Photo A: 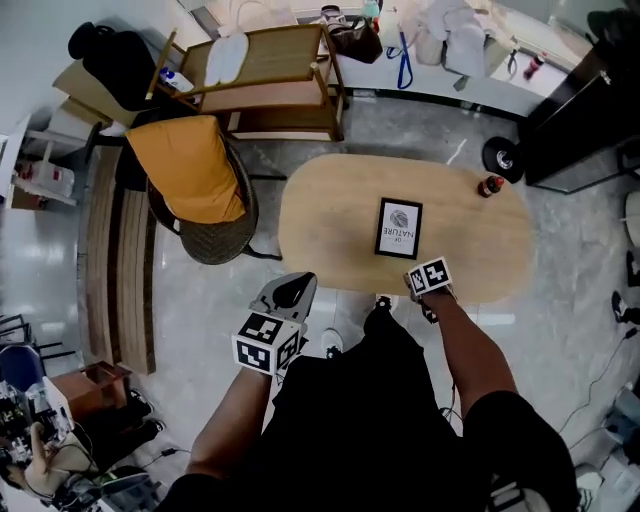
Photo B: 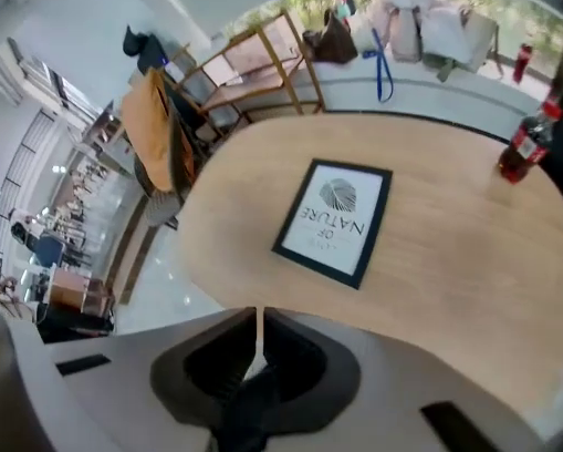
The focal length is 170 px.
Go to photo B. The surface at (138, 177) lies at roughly 28.0 inches from the camera.
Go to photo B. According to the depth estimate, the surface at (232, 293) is 12.0 inches from the camera.
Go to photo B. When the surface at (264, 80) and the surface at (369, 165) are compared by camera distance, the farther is the surface at (264, 80).
